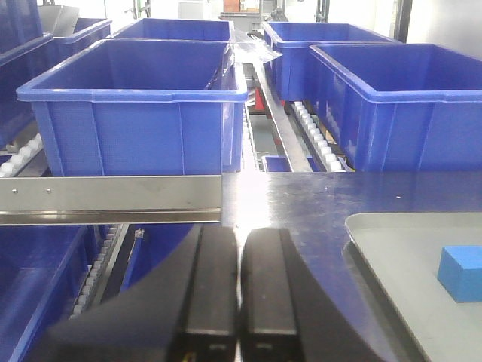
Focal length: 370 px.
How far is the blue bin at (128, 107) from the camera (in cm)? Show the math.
Actual span: about 31.9 cm
Edge pixels: (34, 107), (242, 107)
Span in the image = 242 - 34 = 208 px
Depth = focal length * actual span / span in the image = 370 * 31.9 / 208 = 56.7 cm
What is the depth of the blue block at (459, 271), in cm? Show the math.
Actual span: about 4.7 cm
Edge pixels: (459, 246), (459, 302)
Span in the image = 302 - 246 = 56 px
Depth = focal length * actual span / span in the image = 370 * 4.7 / 56 = 31.1 cm
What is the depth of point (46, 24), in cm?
120.4
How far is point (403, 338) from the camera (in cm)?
29.5
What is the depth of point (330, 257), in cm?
39.7
